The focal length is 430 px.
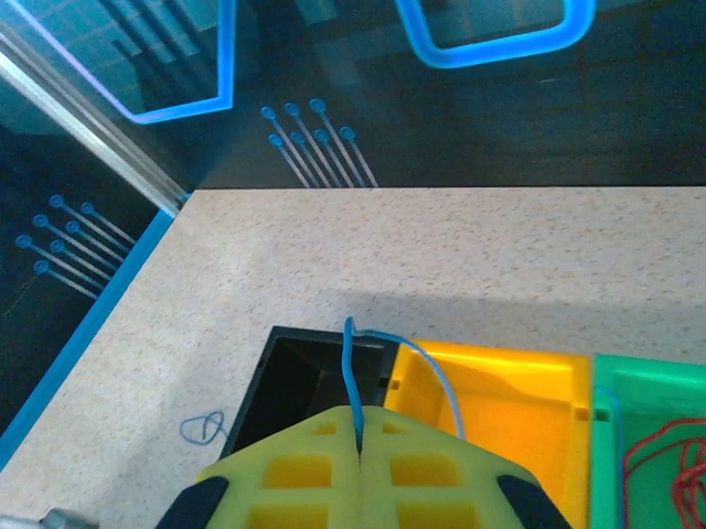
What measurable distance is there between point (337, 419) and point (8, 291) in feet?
2.339

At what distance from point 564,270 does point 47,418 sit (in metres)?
0.652

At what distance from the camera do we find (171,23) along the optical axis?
43.8 centimetres

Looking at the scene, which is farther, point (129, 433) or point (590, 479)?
point (129, 433)

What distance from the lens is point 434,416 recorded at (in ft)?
1.087

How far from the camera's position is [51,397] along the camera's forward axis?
609 mm

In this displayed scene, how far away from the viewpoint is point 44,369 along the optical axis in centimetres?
64.9

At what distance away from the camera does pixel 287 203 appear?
597 millimetres

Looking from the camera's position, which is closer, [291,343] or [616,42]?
[616,42]

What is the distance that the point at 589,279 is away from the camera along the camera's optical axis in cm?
35.1

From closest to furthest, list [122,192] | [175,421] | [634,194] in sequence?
1. [634,194]
2. [175,421]
3. [122,192]

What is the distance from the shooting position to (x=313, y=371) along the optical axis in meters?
0.404

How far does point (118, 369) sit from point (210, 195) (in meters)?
0.300

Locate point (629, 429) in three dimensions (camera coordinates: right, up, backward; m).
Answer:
(0.178, -0.104, -0.276)

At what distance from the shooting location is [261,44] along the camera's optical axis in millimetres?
414

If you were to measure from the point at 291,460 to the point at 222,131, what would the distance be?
561 mm

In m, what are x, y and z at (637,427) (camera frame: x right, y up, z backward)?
(0.182, -0.102, -0.275)
